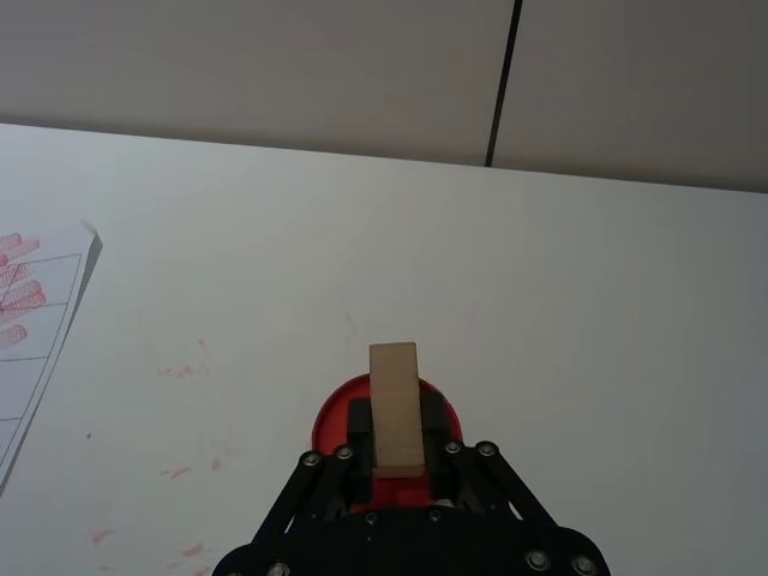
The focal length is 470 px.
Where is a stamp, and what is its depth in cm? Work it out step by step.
Pixel: (395, 407)
Endpoints: (372, 412), (420, 409)
Apparent size = √((420 − 372)² + (412 − 409)²) = 48 px
Real size ≈ 1.7 cm
Depth = focal length × real size ÷ apparent size = 470 × 1.7 ÷ 48 = 16.6 cm
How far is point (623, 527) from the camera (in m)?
0.204
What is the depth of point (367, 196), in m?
0.309
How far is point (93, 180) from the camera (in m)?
0.308
